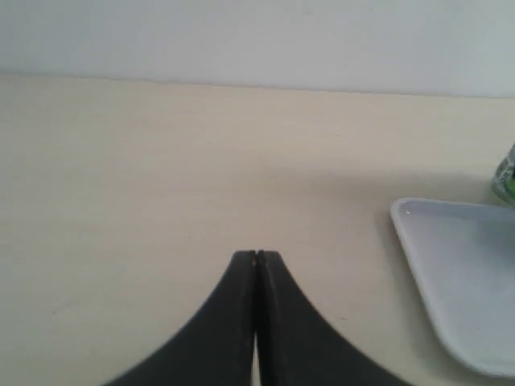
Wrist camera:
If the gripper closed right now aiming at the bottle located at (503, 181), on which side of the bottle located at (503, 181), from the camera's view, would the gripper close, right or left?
Left.
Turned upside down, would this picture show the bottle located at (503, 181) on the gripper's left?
Yes.
